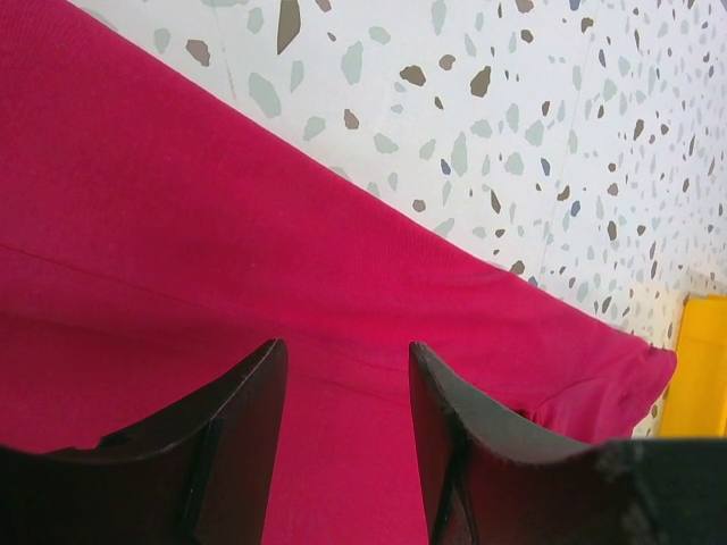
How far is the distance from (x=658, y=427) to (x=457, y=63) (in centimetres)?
52.2

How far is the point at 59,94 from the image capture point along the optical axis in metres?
0.15

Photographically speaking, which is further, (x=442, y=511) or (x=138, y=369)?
(x=138, y=369)

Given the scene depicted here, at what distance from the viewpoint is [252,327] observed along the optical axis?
0.678 feet

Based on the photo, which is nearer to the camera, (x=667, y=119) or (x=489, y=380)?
(x=489, y=380)

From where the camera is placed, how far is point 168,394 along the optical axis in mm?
190

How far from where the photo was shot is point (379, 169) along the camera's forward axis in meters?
0.24

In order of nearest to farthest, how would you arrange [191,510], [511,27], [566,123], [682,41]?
[191,510], [511,27], [566,123], [682,41]

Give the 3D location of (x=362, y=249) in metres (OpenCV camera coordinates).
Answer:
(-0.004, -0.015, 0.239)

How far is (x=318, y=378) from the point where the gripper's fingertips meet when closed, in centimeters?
9.1

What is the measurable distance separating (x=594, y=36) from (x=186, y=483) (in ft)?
1.39

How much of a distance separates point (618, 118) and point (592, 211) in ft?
0.29

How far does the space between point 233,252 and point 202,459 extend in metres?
0.14

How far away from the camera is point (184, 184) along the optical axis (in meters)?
0.18

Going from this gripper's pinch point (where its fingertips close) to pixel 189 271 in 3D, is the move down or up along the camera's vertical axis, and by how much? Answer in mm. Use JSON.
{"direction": "up", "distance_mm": 26}

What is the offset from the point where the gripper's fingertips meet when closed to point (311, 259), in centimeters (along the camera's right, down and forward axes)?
(-2.1, -3.3, 7.3)

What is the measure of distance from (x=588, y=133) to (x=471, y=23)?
0.518 feet

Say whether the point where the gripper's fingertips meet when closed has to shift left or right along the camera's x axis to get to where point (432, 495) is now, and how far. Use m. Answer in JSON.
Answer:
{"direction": "right", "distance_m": 0.022}

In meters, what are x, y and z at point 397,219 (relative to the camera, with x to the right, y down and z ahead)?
(0.015, -0.031, 0.247)

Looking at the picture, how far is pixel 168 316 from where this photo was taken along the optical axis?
184 millimetres

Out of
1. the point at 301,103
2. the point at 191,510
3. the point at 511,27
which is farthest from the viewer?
the point at 511,27

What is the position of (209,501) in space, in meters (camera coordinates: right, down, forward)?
(-0.027, 0.038, 0.075)

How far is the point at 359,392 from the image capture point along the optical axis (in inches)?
9.81

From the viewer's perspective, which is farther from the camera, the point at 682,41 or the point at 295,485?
the point at 682,41

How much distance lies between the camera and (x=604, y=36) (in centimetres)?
36.4

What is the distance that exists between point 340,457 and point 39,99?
0.697 feet

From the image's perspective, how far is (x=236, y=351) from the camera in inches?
8.05
